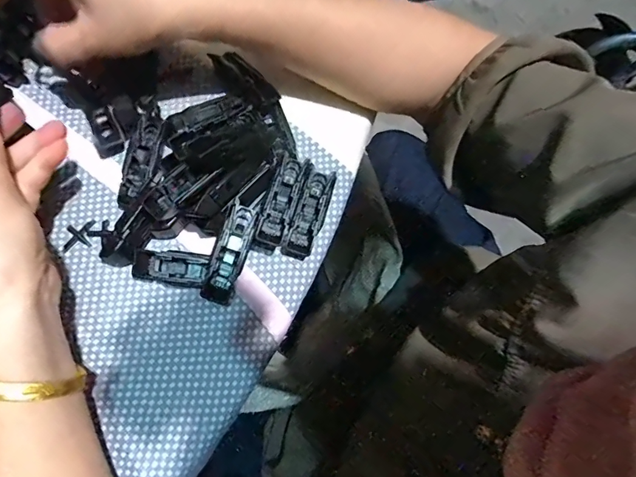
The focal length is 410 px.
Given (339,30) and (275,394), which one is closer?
(339,30)

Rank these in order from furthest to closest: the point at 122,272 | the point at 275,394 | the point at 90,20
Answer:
the point at 275,394 → the point at 122,272 → the point at 90,20

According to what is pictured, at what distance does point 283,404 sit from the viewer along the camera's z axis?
1.541 ft

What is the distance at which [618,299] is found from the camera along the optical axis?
0.22m

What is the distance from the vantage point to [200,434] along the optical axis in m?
0.25

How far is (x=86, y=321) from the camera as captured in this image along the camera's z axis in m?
0.26

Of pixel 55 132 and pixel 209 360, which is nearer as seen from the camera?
pixel 55 132

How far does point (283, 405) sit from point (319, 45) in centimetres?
37.7

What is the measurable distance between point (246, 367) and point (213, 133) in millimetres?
162

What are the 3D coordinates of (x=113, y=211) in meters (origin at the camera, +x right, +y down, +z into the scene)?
(-0.145, -0.019, 0.275)

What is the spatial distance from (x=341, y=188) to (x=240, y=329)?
0.13m

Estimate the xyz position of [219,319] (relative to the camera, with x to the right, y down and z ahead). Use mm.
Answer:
(-67, 55, 271)

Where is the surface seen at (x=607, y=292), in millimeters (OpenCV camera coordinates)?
(141, 27, 220)

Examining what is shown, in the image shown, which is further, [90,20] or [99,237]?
[99,237]

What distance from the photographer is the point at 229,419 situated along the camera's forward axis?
260mm

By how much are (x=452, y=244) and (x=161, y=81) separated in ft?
1.31

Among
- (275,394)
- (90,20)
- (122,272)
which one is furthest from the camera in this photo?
(275,394)

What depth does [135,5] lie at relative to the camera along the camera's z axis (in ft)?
0.76

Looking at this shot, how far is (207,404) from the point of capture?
257 millimetres

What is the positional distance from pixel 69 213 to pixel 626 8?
7.940 ft

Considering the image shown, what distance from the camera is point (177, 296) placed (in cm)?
27.1

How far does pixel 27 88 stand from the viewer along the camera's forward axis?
28.5cm

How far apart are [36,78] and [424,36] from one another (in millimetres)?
286
